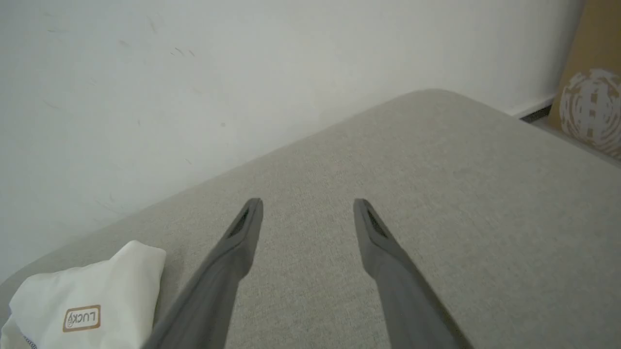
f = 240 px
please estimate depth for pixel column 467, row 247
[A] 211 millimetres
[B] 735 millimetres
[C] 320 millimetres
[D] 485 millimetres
A
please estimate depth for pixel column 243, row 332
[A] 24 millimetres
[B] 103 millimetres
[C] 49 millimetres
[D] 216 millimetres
D
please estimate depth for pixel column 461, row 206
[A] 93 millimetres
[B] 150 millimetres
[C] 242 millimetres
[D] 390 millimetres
C
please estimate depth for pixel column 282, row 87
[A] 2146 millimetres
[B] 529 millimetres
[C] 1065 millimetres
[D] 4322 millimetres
B
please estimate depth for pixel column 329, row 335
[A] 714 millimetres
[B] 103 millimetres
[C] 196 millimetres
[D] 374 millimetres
C
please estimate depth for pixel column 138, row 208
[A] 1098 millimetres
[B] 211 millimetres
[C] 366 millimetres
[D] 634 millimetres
D
